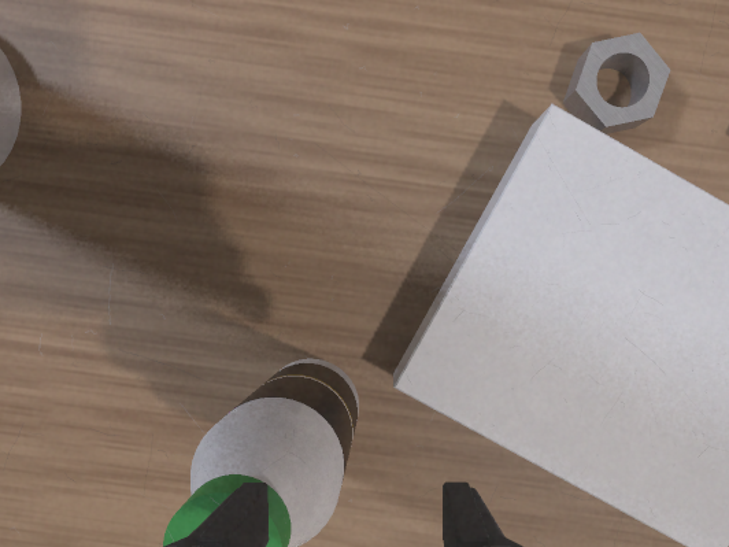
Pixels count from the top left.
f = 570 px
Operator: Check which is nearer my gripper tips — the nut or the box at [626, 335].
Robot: the box
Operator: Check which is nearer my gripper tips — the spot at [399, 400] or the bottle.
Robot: the bottle
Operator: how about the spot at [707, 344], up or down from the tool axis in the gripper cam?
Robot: up
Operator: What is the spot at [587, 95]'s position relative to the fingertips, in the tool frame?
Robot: 3.9 in right, 5.7 in up and 5.5 in forward
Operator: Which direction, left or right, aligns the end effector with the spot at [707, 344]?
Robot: right
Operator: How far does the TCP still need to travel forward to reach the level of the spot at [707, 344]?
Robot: 5.0 in
